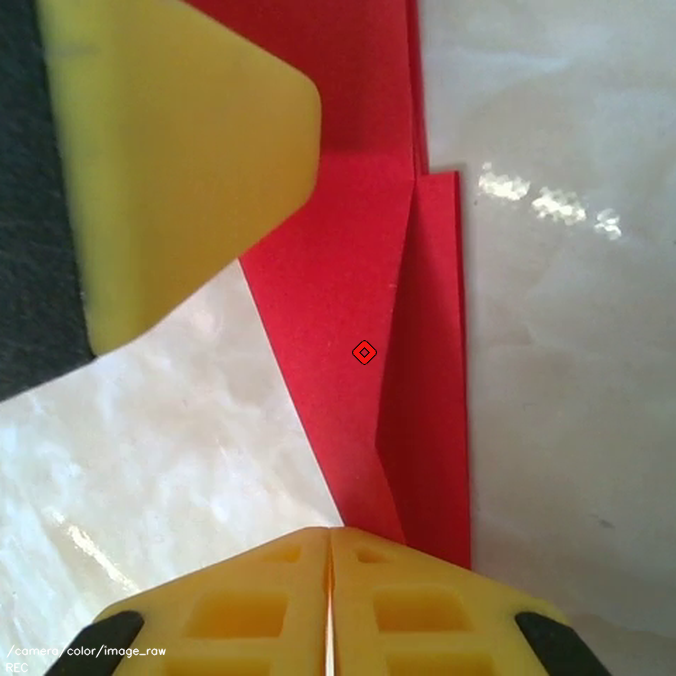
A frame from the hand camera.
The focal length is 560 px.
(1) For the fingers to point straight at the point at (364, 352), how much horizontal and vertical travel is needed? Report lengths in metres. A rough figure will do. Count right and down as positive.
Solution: 0.01, -0.03
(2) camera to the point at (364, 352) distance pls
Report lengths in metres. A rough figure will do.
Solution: 0.09
